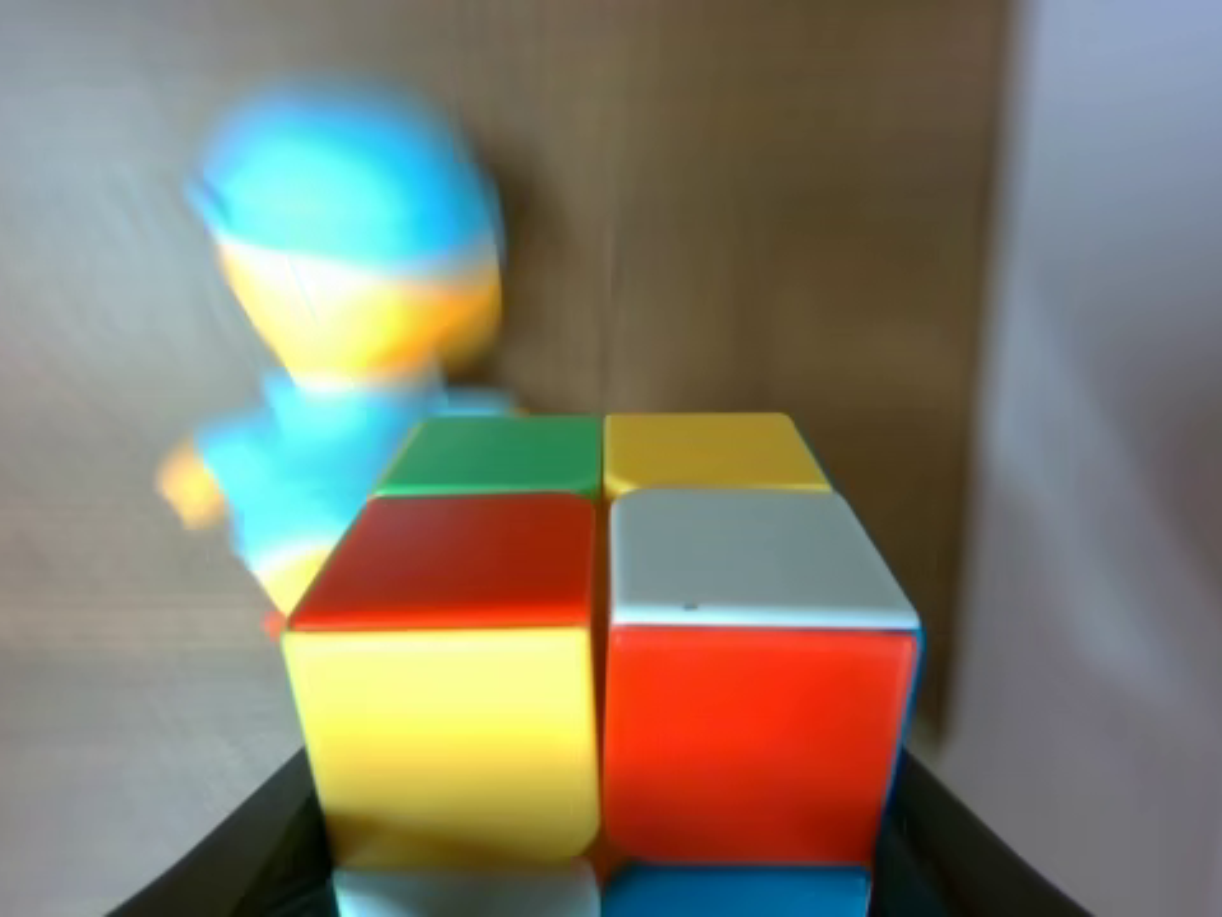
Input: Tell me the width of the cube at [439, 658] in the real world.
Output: The cube at [439, 658] has a width of 2.4 centimetres.
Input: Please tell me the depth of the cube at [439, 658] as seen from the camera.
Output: The scene depth at the cube at [439, 658] is 6.6 centimetres.
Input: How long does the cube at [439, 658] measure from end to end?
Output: The estimated length of the cube at [439, 658] is 3.4 centimetres.
